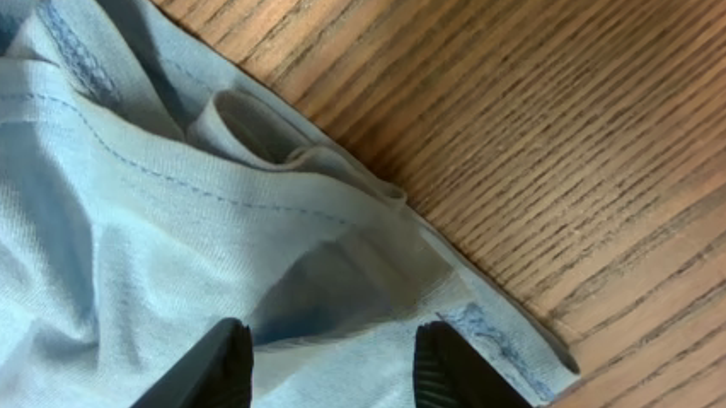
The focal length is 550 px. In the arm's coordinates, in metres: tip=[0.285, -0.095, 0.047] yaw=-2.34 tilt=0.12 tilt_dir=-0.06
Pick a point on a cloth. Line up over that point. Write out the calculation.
Cloth: pixel (118, 202)
Where the gripper would land: (344, 233)
Gap right in the picture ≈ -0.056 m
Gap up in the picture ≈ 0.006 m
Picture right, in the arm's axes = (cos(yaw), sin(yaw)) = (cos(-2.34), sin(-2.34)) = (-0.696, -0.718)
Picture up, in the arm's axes = (-sin(yaw), cos(yaw)) = (0.718, -0.696)
Move = gap right * picture right + gap up * picture up = -0.056 * (-0.696, -0.718) + 0.006 * (0.718, -0.696) = (0.043, 0.036) m
Target = tip + move = (0.285, -0.095) + (0.043, 0.036) = (0.328, -0.059) m
Length of the move = sqrt(0.043^2 + 0.036^2) = 0.056 m
Lined up before moving (within 0.02 m)? 0.056 >= 0.02, so no
